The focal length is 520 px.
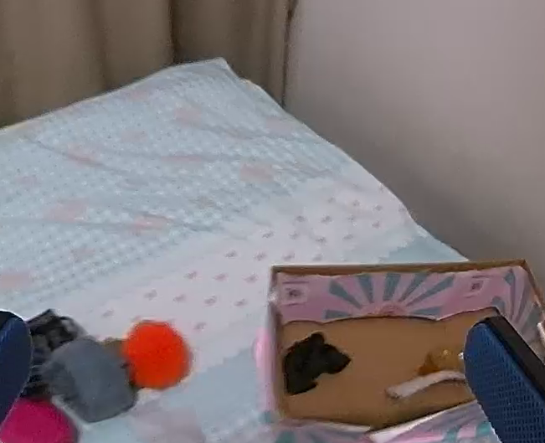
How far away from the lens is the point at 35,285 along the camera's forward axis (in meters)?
0.658

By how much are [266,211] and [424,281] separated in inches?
10.84

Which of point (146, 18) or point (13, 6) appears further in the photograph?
point (146, 18)

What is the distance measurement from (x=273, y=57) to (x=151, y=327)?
65.3 cm

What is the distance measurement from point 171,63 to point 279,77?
23.3cm

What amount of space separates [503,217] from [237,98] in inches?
20.34

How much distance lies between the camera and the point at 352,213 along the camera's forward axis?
0.779 m

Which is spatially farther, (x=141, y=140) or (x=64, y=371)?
(x=141, y=140)

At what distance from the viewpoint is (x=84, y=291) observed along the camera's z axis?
25.98 inches

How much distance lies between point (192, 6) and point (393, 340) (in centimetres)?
70.8

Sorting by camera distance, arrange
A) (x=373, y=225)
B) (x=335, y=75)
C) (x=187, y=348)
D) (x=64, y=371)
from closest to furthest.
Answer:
(x=64, y=371) < (x=187, y=348) < (x=373, y=225) < (x=335, y=75)

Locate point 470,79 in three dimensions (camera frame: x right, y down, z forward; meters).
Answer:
(0.296, -0.205, 0.704)

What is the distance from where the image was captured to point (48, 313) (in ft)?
2.033

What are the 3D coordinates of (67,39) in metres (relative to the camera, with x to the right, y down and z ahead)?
(-0.350, -0.307, 0.789)

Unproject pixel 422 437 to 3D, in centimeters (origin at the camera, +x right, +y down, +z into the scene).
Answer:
(16.7, 24.1, 51.8)

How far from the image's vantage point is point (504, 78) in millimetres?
651

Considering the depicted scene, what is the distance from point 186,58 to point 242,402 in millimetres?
714

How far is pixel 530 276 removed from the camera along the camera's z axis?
22.63 inches

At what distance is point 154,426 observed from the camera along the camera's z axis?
1.792ft

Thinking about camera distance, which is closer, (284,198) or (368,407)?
(368,407)

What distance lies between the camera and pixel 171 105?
87.9cm

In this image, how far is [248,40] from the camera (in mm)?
1011

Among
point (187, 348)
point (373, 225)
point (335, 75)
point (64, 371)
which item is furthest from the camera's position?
point (335, 75)
